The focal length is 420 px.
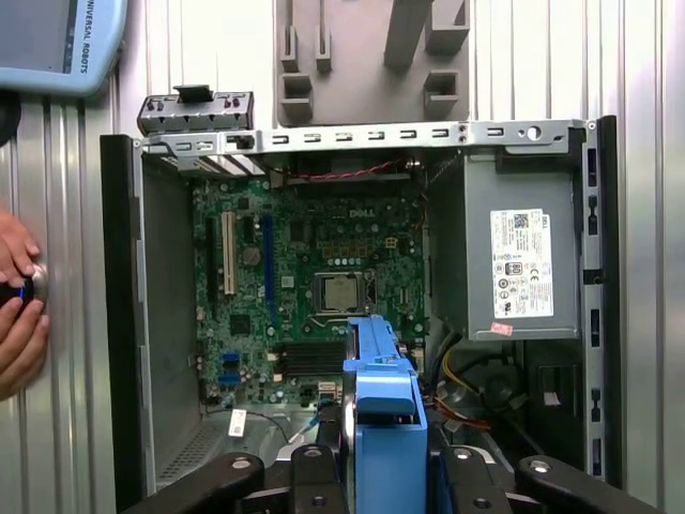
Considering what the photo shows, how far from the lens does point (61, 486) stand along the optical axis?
479 mm

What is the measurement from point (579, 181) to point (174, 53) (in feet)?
1.418

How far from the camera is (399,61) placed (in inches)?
17.54

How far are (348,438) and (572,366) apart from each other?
0.788ft

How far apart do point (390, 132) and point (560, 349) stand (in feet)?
0.687

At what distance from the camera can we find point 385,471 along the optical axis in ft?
0.401

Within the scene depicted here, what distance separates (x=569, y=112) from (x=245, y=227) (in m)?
0.371

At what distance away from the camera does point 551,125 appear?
286mm

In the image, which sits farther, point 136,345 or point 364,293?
point 364,293

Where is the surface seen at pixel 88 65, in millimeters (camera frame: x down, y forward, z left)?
(-203, 434, 263)

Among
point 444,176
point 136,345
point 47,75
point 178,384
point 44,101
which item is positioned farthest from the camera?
point 44,101

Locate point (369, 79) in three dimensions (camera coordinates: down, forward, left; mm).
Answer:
(-198, 457, -30)

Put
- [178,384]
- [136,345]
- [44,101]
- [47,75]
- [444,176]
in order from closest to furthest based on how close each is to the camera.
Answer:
[136,345] → [444,176] → [178,384] → [47,75] → [44,101]

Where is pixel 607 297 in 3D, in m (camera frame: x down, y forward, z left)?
(0.024, 0.289, -0.183)

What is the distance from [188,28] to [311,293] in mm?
326

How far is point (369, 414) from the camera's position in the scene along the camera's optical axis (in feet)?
0.425

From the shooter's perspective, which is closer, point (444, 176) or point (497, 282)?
point (497, 282)

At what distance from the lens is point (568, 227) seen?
0.301 meters

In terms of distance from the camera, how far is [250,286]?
0.449 m

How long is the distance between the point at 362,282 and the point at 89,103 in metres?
0.366

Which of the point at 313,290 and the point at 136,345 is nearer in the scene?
the point at 136,345

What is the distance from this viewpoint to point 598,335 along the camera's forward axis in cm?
29.3

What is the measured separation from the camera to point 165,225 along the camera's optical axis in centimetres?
36.6
